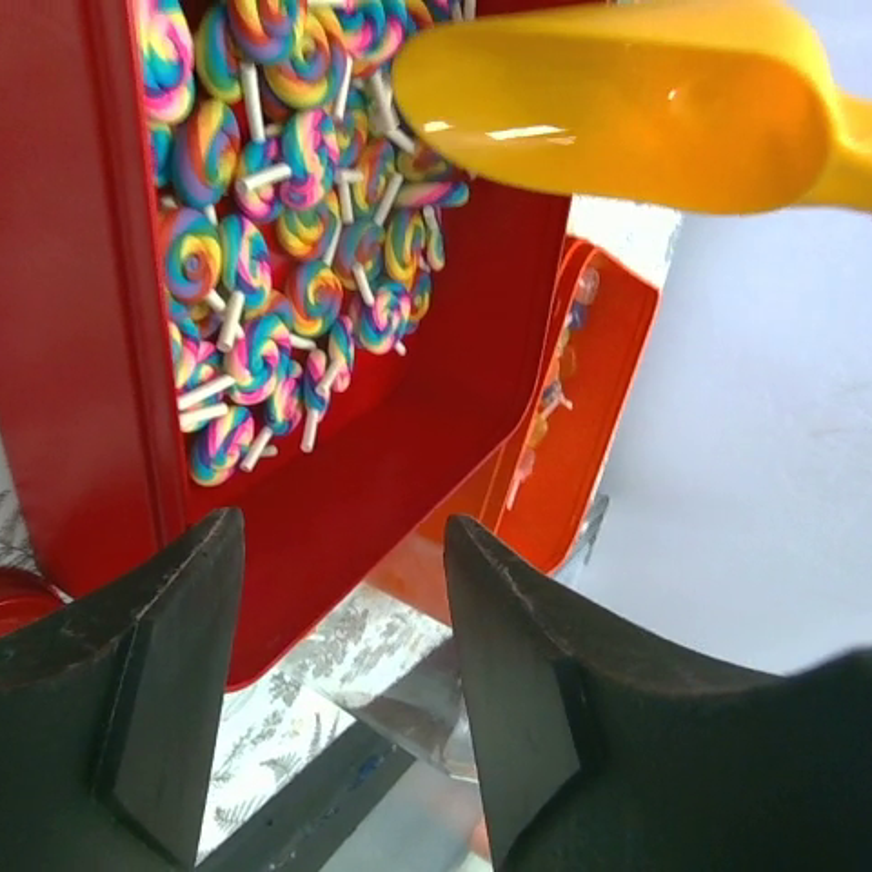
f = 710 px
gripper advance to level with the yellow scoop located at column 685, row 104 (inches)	4
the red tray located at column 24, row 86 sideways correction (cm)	left by 5
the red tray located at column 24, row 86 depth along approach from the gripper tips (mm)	23
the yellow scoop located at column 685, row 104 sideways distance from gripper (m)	right by 0.09
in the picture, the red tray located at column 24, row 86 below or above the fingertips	above
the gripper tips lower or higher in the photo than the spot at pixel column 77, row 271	lower
